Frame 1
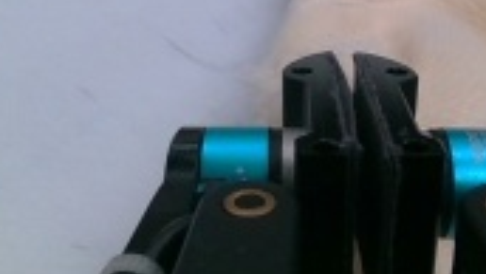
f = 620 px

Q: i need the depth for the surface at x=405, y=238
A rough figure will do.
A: 3 inches.
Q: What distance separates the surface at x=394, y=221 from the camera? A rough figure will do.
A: 3 inches.
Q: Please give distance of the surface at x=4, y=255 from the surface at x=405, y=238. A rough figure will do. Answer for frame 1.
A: 7 inches.
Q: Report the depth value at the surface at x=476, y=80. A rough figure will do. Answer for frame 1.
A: 9 inches.
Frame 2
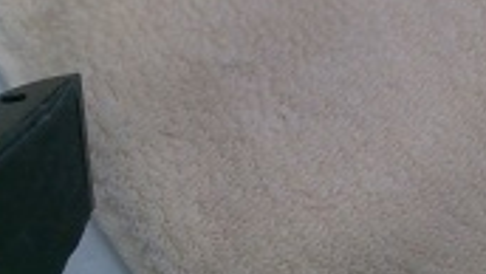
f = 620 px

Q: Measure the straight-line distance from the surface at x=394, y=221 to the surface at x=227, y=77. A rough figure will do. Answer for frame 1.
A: 7 inches.
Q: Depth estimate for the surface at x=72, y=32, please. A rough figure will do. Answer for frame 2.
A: 6 inches.
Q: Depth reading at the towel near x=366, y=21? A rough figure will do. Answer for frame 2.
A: 6 inches.
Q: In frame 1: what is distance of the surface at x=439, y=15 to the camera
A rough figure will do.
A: 10 inches.
